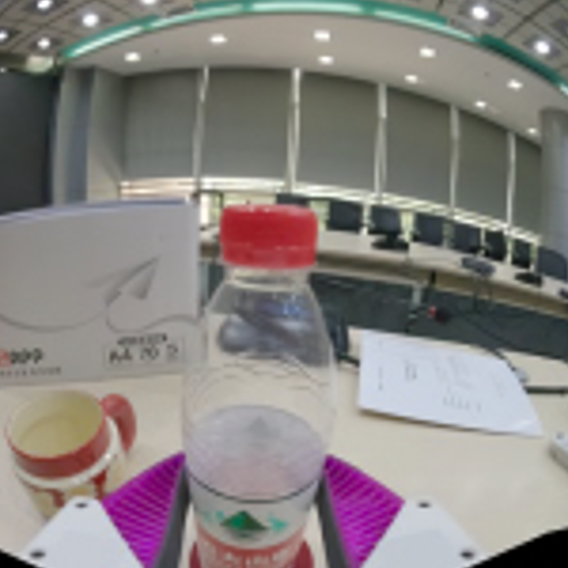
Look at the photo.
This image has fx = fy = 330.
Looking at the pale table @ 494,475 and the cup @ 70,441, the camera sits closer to the cup.
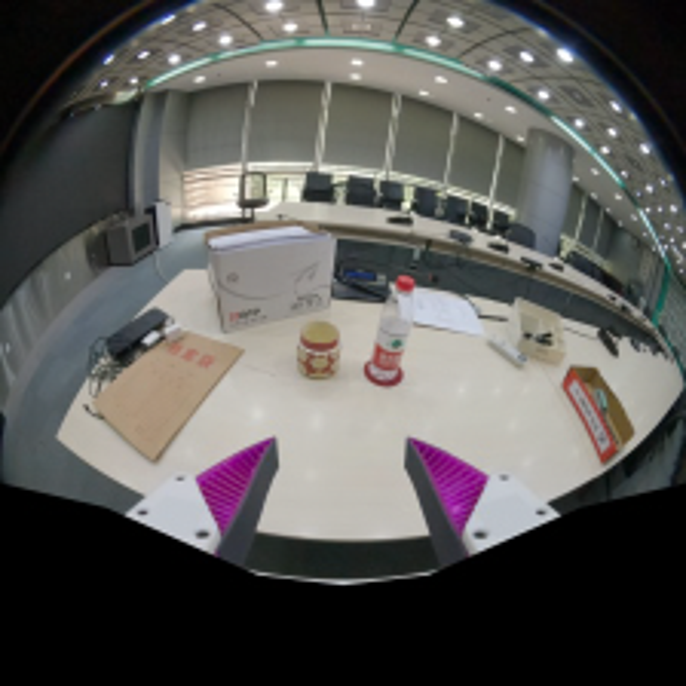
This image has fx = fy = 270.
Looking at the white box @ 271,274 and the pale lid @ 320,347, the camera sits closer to the pale lid.
